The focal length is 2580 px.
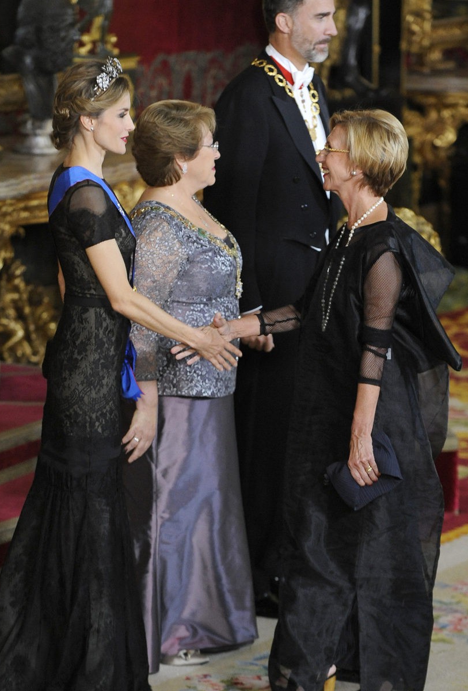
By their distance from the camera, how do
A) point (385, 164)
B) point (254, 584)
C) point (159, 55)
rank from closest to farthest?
point (385, 164) < point (254, 584) < point (159, 55)

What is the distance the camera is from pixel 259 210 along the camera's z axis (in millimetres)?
8883

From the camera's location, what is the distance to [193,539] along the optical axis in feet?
26.7

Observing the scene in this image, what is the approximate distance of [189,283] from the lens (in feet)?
25.6

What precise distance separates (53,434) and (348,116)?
1204 mm

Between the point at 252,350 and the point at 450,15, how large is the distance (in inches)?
503

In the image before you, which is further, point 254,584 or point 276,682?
point 254,584

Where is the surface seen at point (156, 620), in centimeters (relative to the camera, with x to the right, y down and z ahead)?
(-24, 85, 798)

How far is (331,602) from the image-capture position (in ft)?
23.7

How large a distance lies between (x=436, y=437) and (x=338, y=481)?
0.55 metres

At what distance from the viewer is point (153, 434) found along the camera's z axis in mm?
7753

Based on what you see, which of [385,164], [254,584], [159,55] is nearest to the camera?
[385,164]

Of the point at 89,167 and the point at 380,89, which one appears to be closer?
the point at 89,167

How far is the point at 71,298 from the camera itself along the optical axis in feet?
23.2

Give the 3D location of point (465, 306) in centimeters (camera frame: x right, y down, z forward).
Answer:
(170, -28, 1895)

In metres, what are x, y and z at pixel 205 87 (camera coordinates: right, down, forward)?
(-0.20, -1.80, 18.00)

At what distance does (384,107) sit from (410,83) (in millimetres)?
1377

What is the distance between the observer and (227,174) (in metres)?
8.73

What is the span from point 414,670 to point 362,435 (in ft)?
2.72

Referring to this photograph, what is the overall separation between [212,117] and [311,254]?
132cm

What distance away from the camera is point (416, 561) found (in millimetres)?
7219

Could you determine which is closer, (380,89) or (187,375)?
(187,375)

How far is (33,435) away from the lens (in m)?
10.1
